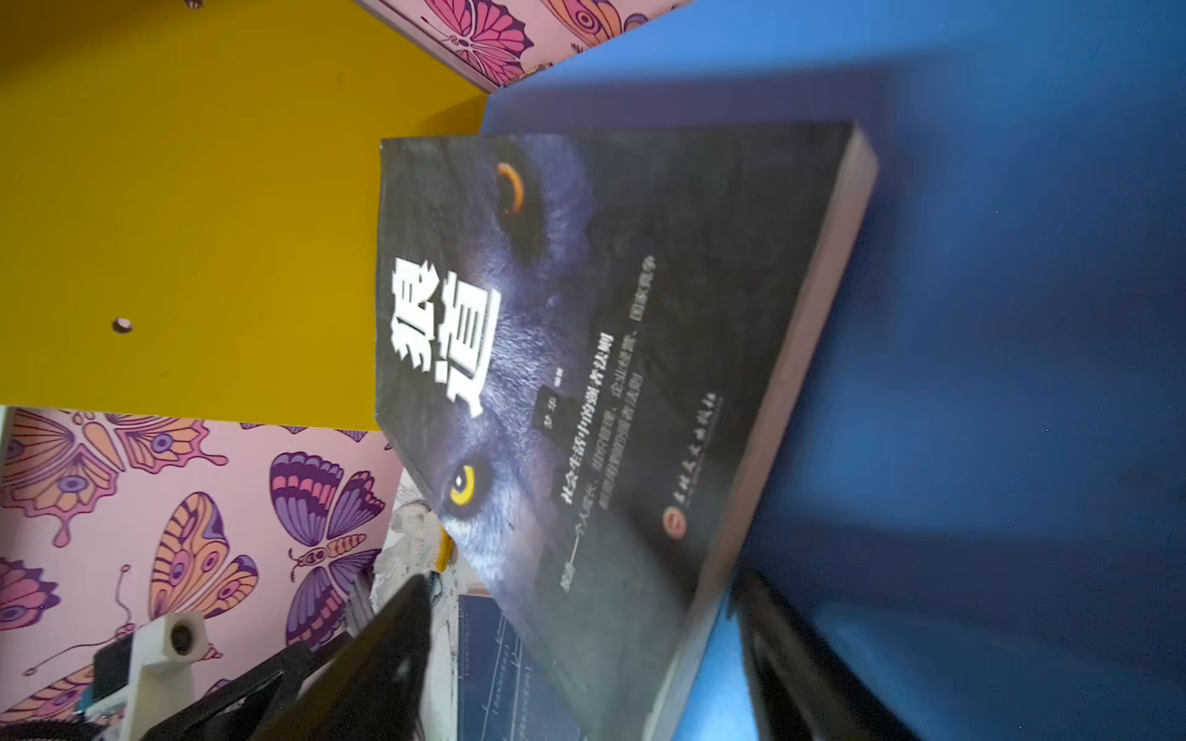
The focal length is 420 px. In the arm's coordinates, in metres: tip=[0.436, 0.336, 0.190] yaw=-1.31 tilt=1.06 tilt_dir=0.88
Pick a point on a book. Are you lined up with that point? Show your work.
Book: at (607, 279)
Spot straight below the gripper: (614, 591)
Error right in the picture ≈ 0.014 m
Error up in the picture ≈ 0.070 m
Picture right, in the arm's axes = (cos(yaw), sin(yaw)) = (cos(-1.31), sin(-1.31)) = (0.258, -0.966)
Picture up, in the arm's axes = (-sin(yaw), cos(yaw)) = (0.966, 0.258)
Move = error right × picture right + error up × picture up = 0.014 × (0.258, -0.966) + 0.070 × (0.966, 0.258) = (0.071, 0.005) m
Goal = tip + move = (0.436, 0.336) + (0.071, 0.005) = (0.507, 0.341) m
Distance to move = √(0.071² + 0.005²) = 0.071 m
Lined up (within 0.02 m)? 0.071 ≥ 0.02, so no
